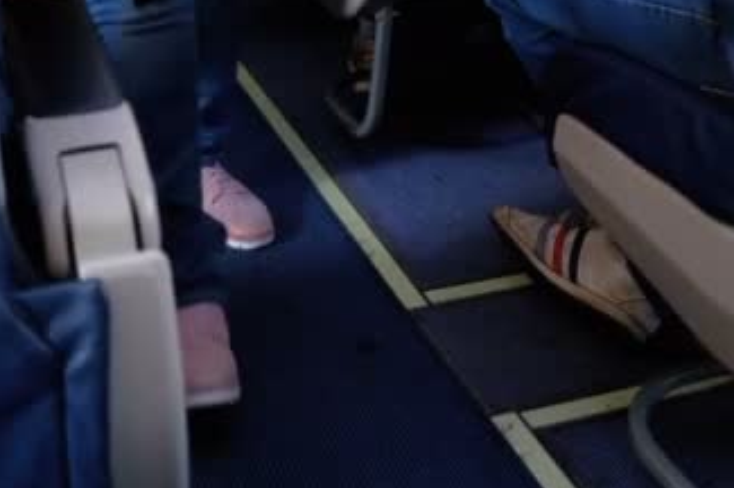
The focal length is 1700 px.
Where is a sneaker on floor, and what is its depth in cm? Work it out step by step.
Location: (581, 265)
Edge pixels: (497, 208), (658, 324)
Size in pixels = sqrt((658 - 497)^2 + (324 - 208)^2) = 198 px
Actual size: about 24.9 cm
Distance from the camera = focal length * actual size / size in pixels = 1700 * 24.9 / 198 = 213.8 cm
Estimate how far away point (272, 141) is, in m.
2.66
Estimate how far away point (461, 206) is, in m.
2.45
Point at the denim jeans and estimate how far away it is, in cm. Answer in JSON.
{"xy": [642, 5], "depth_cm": 175.7}
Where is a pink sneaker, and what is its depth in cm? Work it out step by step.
Location: (206, 358)
Edge pixels: (199, 306), (215, 405)
Size in pixels = sqrt((215 - 199)^2 + (405 - 306)^2) = 100 px
Actual size: about 11.7 cm
Distance from the camera = focal length * actual size / size in pixels = 1700 * 11.7 / 100 = 198.9 cm
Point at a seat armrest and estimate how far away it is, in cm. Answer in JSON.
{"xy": [77, 134], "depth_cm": 123.0}
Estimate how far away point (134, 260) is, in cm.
118.3
